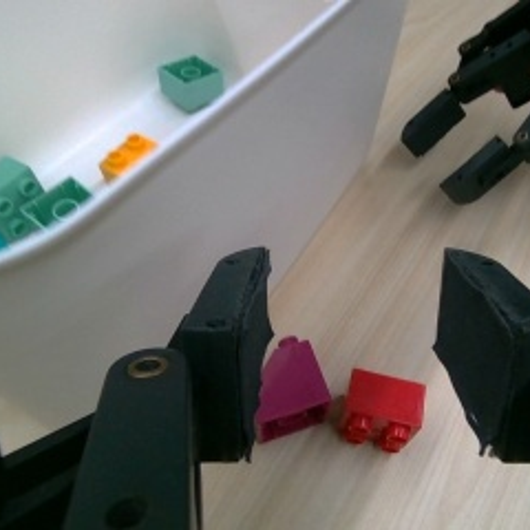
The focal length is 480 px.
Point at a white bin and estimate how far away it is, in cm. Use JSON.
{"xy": [18, 78], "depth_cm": 25.3}
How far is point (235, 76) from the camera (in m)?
0.341
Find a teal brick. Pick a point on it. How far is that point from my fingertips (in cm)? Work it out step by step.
Where the fingertips would meet: at (356, 297), depth ≈ 11.4 cm
Teal brick: at (191, 78), depth ≈ 32.1 cm
Forward = object depth - fingertip depth = 32.1 - 11.4 = 20.7 cm
Right of the fingertips ≈ -9.3 cm
Down from the fingertips ≈ -13.3 cm
Distance = sqrt(forward^2 + right^2 + down^2) = sqrt(20.7^2 + (-9.3)^2 + (-13.3)^2) = 26.3 cm
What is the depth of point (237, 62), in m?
0.333
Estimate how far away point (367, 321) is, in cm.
25.4
